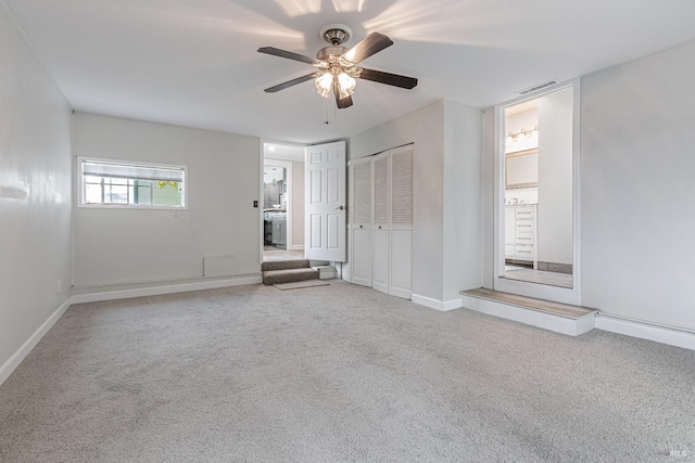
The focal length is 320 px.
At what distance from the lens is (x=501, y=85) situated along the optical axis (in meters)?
3.30

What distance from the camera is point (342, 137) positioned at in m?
5.40

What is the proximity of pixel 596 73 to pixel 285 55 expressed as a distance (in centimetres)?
292

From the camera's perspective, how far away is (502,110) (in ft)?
12.8

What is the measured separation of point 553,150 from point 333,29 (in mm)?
4064

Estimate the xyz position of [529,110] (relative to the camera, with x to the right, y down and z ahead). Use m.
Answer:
(3.17, -2.12, 5.54)

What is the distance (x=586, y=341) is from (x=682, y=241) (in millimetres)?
1101

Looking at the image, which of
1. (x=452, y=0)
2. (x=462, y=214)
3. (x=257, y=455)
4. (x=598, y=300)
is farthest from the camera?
(x=462, y=214)

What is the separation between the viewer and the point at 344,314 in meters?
3.51

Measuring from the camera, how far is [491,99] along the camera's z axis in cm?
370

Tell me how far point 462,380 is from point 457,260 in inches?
78.7

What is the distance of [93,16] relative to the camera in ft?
7.27

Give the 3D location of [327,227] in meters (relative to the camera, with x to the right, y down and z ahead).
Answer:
(-0.36, -0.08, 5.62)

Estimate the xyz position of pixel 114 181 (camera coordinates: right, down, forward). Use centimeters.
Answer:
(-325, -70, 444)

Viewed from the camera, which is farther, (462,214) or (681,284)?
(462,214)

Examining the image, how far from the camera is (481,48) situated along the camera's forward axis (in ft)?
8.55

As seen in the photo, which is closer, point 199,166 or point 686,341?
point 686,341

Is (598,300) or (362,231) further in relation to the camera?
(362,231)

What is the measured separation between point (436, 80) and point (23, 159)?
3.56 meters

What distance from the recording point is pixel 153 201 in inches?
183

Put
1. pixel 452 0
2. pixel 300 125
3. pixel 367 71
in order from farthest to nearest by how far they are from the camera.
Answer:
pixel 300 125 > pixel 367 71 > pixel 452 0

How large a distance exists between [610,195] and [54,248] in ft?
18.0

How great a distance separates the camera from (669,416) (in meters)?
1.65
